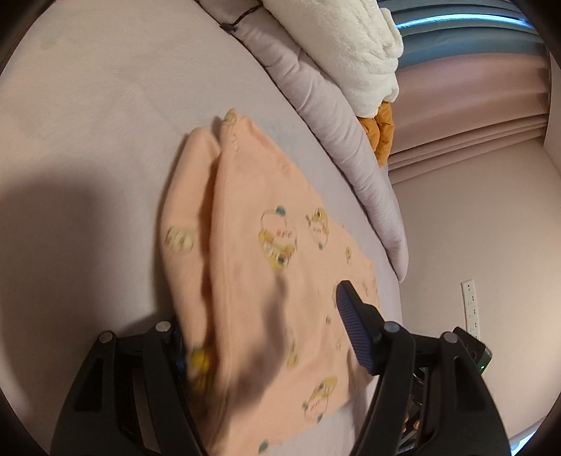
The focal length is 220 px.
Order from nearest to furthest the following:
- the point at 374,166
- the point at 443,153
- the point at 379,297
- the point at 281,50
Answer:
1. the point at 281,50
2. the point at 374,166
3. the point at 379,297
4. the point at 443,153

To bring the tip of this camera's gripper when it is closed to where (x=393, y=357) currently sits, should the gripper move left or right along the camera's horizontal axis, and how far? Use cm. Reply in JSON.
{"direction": "right", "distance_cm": 3.7}

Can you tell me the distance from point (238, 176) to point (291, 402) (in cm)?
15.7

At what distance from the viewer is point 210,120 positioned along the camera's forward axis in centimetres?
13.8

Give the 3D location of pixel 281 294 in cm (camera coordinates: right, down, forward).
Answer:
(0.0, 4.3, 13.6)

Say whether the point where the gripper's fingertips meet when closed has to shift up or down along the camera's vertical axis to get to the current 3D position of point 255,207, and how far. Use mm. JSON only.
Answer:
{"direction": "up", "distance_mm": 49}

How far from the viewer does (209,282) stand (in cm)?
9.2

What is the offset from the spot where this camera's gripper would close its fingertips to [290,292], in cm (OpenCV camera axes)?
(0.7, 0.9, 1.4)

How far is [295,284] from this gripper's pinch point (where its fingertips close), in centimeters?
2.5

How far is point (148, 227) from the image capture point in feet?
0.276

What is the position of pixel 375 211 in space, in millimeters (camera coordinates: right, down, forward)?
(229, -44, 487)

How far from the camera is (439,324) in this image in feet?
2.928

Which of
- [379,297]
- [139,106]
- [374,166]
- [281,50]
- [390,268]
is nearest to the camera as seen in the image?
[139,106]

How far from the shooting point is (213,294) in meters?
0.089

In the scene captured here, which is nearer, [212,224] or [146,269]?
[146,269]

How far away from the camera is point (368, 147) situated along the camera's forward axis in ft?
1.281

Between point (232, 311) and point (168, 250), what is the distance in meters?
0.041

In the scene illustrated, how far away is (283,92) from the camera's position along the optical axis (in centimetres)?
27.6

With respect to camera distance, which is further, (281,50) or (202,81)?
(281,50)

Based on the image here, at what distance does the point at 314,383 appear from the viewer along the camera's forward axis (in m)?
0.139

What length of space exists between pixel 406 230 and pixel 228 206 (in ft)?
4.793

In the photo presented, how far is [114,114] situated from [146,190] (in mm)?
48

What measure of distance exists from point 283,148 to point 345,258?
15.4 centimetres

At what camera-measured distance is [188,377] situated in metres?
0.069

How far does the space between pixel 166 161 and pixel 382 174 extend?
0.490 m

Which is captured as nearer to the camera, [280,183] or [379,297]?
[280,183]

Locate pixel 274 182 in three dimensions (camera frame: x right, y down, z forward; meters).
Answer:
(-0.005, -0.036, 0.164)
